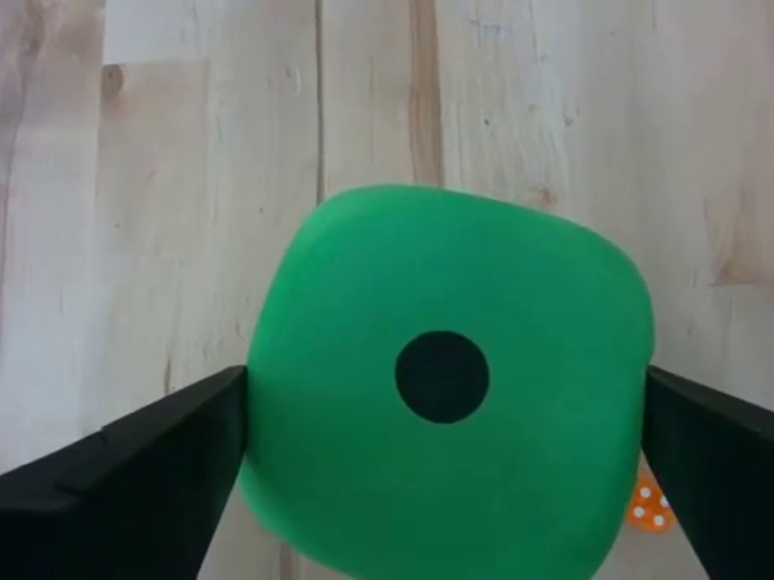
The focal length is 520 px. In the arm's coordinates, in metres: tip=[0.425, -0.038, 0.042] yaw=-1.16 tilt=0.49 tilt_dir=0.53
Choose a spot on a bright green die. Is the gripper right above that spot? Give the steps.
Bright green die: pixel (453, 339)
Going straight down, the gripper lands at: (444, 385)
Gap right in the image ≈ 0.001 m
Gap up in the image ≈ 0.009 m
Image right, in the arm's axes = (cos(yaw), sin(yaw)) = (cos(-1.16), sin(-1.16)) = (0.399, -0.917)
Image up, in the arm's axes = (-sin(yaw), cos(yaw)) = (0.917, 0.399)
Move = gap right × image right + gap up × image up = 0.001 × (0.399, -0.917) + 0.009 × (0.917, 0.399) = (0.009, 0.003) m
Target = tip + move = (0.425, -0.038) + (0.009, 0.003) = (0.434, -0.035) m
Length of the move = √(0.009² + 0.003²) = 0.009 m
Lined up (within 0.02 m)? 0.009 < 0.02, so yes
